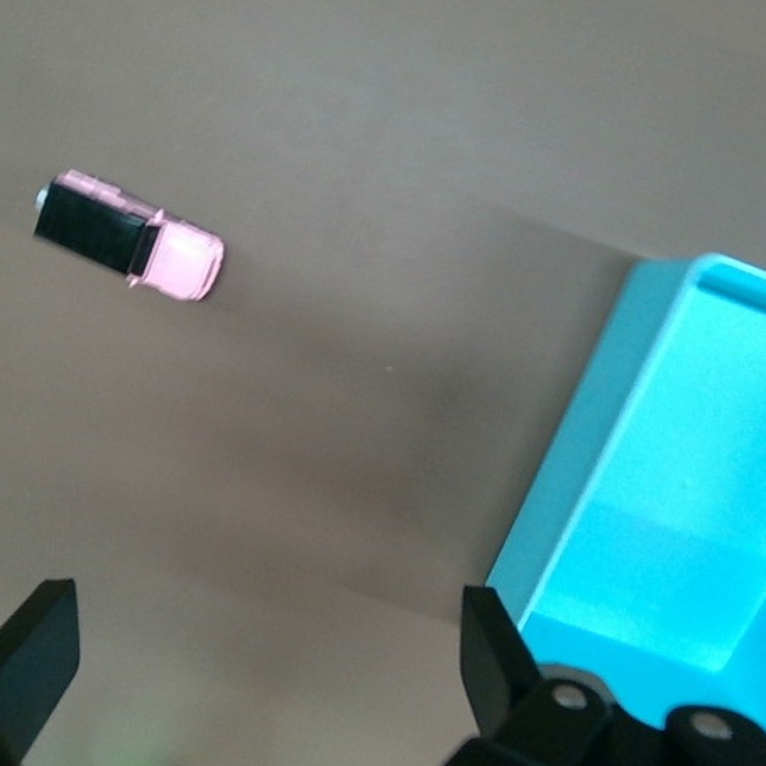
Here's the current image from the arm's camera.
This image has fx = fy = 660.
1. Operator check: the jeep at 132,239 left or right of TCP? Tell me briefly.
Easy: left.
2. How far ahead along the tool axis is the jeep at 132,239 from the TCP? Round it. Tell me briefly.
Roughly 12 inches ahead of the tips.
3. What is the vertical displacement of the jeep at 132,239 from the gripper axis in the end effector's frame? Round it. Tell me briefly.
Offset is 4 inches up.
